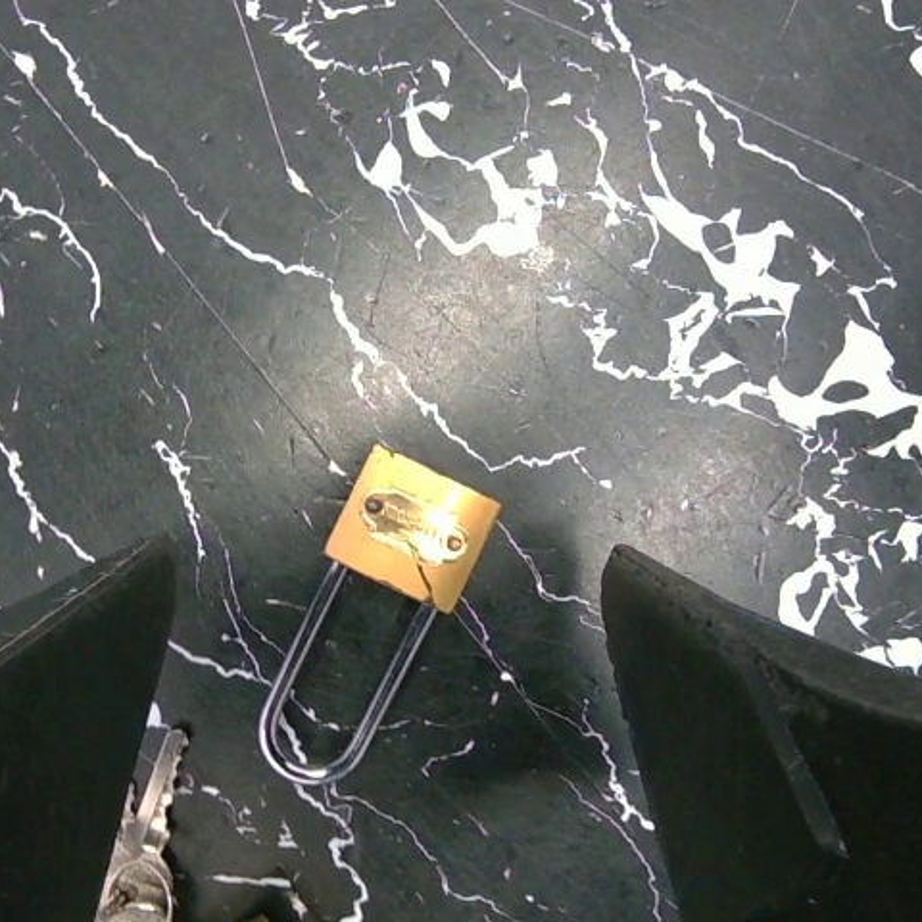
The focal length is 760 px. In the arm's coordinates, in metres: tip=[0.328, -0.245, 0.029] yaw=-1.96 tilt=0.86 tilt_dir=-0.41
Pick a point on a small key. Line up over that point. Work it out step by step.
Small key: pixel (141, 878)
Going straight down, the gripper lands at: (384, 559)
Gap right in the image ≈ -0.054 m
Gap up in the image ≈ -0.074 m
Image right, in the arm's axes = (cos(yaw), sin(yaw)) = (cos(-1.96), sin(-1.96)) = (-0.379, -0.925)
Image up, in the arm's axes = (-sin(yaw), cos(yaw)) = (0.925, -0.379)
Move = gap right * image right + gap up * image up = -0.054 * (-0.379, -0.925) + (-0.074) * (0.925, -0.379) = (-0.048, 0.078) m
Goal = tip + move = (0.328, -0.245) + (-0.048, 0.078) = (0.280, -0.167) m
Length of the move = sqrt((-0.048)^2 + 0.078^2) = 0.092 m
Lined up already (within 0.02 m)? 0.092 >= 0.02, so no
